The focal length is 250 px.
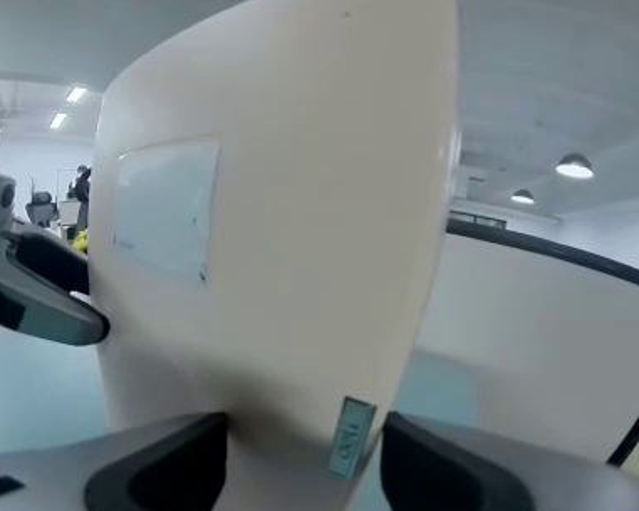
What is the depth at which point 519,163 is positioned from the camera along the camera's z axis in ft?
16.832

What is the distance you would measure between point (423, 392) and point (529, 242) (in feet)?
1.102

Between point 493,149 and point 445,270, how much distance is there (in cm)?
644.9

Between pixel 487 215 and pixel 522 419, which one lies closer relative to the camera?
pixel 522 419

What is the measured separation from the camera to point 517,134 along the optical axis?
4138mm

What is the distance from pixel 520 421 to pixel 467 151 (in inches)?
267.26

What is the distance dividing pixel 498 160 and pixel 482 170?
495mm

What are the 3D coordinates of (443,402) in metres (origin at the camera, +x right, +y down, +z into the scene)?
(0.197, 0.223, 0.330)

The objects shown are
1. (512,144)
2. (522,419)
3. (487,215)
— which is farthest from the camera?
(487,215)

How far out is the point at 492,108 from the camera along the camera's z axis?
12.197ft

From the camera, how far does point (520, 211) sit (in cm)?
559.1

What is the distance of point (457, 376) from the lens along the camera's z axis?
0.407m

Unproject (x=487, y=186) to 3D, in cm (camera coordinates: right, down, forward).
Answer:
(419.5, -180.4, 572.1)

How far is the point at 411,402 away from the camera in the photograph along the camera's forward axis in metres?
0.323

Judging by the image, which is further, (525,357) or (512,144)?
(512,144)

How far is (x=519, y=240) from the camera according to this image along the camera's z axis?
0.404 metres

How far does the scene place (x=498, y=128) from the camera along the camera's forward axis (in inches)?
165.75

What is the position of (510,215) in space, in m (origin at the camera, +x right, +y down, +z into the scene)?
(4.955, -1.154, 5.760)

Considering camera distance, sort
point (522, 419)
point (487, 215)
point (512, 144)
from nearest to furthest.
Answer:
point (522, 419) → point (512, 144) → point (487, 215)

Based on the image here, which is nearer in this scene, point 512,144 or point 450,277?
point 450,277

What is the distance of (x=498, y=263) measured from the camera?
0.406m

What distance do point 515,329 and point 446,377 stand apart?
159mm

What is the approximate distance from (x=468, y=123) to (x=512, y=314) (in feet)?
18.282
